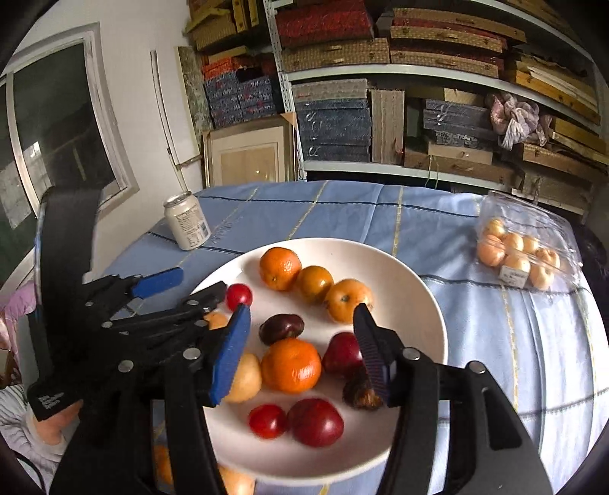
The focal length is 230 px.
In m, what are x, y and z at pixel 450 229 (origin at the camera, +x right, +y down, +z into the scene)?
(0.233, -0.034, 0.310)

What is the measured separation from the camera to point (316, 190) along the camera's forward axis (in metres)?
0.468

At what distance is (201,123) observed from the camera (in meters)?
1.310

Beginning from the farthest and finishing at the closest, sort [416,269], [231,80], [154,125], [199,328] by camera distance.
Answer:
[231,80] > [154,125] > [416,269] > [199,328]

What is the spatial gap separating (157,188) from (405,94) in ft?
4.819

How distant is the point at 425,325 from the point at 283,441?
0.152 meters

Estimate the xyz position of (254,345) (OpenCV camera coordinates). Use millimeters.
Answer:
(-45, 93, 214)

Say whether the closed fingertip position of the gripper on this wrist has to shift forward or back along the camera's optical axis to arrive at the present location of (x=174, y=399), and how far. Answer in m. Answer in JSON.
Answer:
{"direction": "back", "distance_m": 0.079}

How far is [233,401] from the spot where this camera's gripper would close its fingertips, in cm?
9.6

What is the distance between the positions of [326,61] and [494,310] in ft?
3.815

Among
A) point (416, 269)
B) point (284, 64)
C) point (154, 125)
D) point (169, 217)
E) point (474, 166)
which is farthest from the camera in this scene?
point (154, 125)

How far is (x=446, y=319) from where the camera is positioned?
0.662 ft

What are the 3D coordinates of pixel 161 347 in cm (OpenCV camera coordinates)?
(-6.9, 4.8, 9.4)

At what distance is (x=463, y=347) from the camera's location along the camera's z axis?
17.2 cm

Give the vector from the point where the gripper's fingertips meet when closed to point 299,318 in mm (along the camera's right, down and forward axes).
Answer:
(-2, 21, 64)

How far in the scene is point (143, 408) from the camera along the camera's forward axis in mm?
52

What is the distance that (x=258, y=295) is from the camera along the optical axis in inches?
10.45

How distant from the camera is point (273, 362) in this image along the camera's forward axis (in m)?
0.159

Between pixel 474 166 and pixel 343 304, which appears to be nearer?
pixel 343 304

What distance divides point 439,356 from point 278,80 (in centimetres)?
139.7

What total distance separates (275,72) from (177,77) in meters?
0.625

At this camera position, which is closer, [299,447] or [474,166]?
[299,447]

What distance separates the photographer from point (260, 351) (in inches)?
8.18

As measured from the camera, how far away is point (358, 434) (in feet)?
0.416

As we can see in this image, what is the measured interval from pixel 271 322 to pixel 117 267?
38.0cm

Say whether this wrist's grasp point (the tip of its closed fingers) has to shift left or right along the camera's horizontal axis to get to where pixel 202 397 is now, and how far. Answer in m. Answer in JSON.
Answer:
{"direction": "left", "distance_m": 0.033}

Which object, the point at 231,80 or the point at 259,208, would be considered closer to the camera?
the point at 259,208
